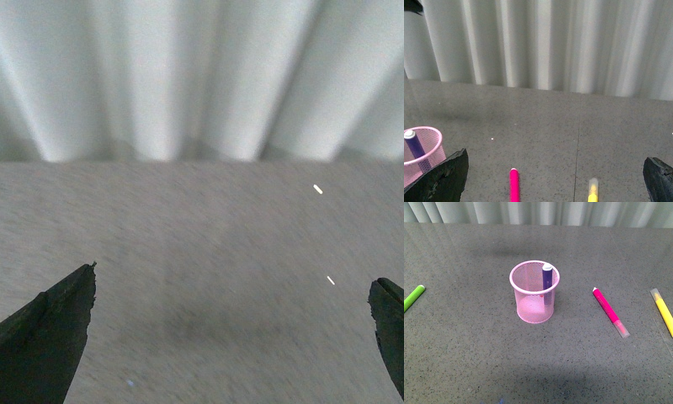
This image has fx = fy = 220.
**Question:** How much extra depth does the spot at pixel <535, 108> have over the purple pen at <415, 144>?
**Answer:** ~0.287 metres

**Question:** What's the z-distance of the spot at pixel <581, 80> from the camera?
**Answer:** ~0.679 metres

**Question:** What distance separates the spot at pixel <608, 141> from the camera?
**Answer:** ~0.473 metres

